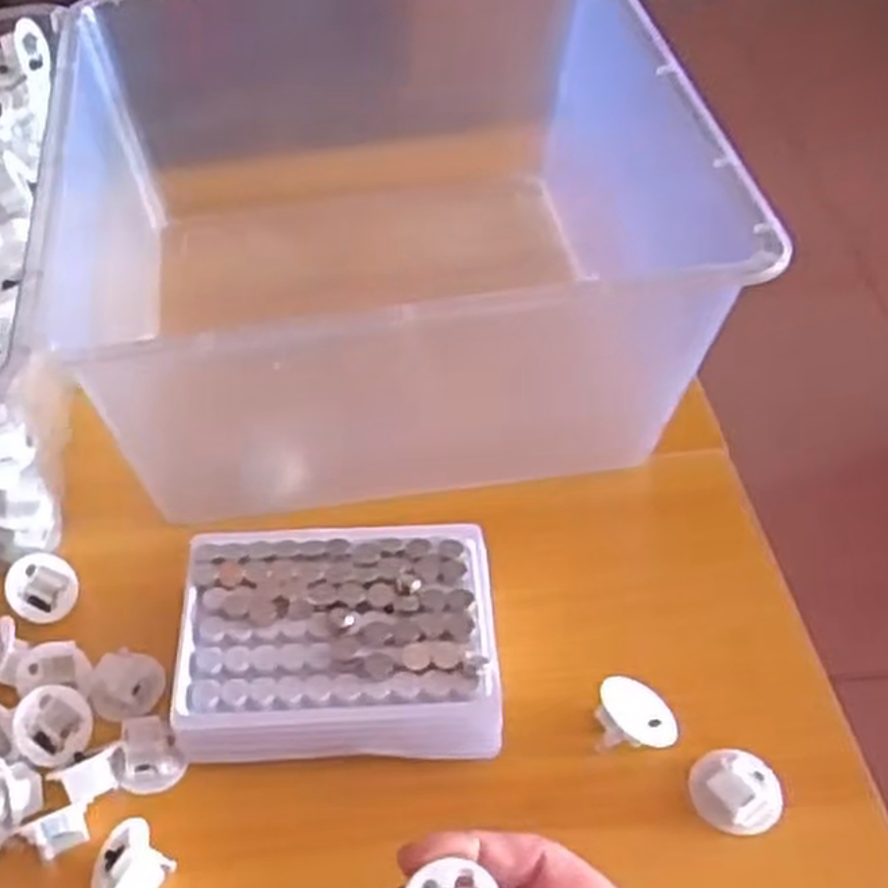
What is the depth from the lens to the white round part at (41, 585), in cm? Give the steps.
Opposite edges: (3, 589), (79, 589)
True span parallel to the image plane ≈ 3.6 cm
Apparent span = 79 − 3 = 76 px
Focal length ≈ 1040 px
Depth = focal length × true span / apparent span = 1040 × 3.6 / 76 = 49.3 cm
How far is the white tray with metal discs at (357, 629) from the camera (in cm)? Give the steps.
Opposite edges: (177, 648), (496, 648)
True span parallel to the image plane ≈ 13.8 cm
Apparent span = 496 − 177 = 319 px
Depth = focal length × true span / apparent span = 1040 × 13.8 / 319 = 45.0 cm
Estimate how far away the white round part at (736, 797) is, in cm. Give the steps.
Opposite edges: (688, 792), (783, 792)
True span parallel to the image plane ≈ 3.7 cm
Apparent span = 783 − 688 = 95 px
Depth = focal length × true span / apparent span = 1040 × 3.7 / 95 = 40.5 cm
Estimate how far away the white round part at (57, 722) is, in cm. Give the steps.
Opposite edges: (52, 684), (52, 770)
True span parallel to the image plane ≈ 3.7 cm
Apparent span = 770 − 684 = 86 px
Depth = focal length × true span / apparent span = 1040 × 3.7 / 86 = 44.7 cm
